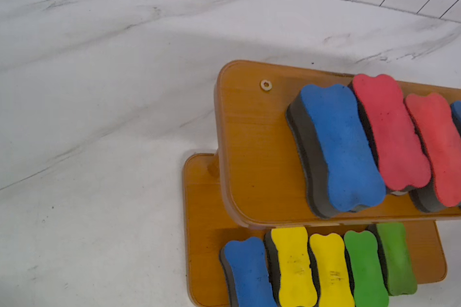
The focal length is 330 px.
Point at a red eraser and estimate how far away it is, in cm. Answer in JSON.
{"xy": [403, 164], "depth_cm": 19.0}
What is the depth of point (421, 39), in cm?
50.6
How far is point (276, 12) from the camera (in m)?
0.42
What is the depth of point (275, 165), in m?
0.19
